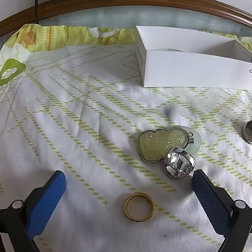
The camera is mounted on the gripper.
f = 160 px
Operator: closest to cam between the open white box at column 201, row 72 and the pale jade pendant at column 163, row 143?
Robot: pale jade pendant
Operator: Does the spot at column 138, row 43 appear closer to the camera than the green-patterned white cloth at column 52, row 107 in this picture? Yes or no?
Robot: No
Operator: Does the camera see the spot at column 31, row 33 at a greater distance than the spot at column 87, row 155? Yes or no?
Robot: Yes
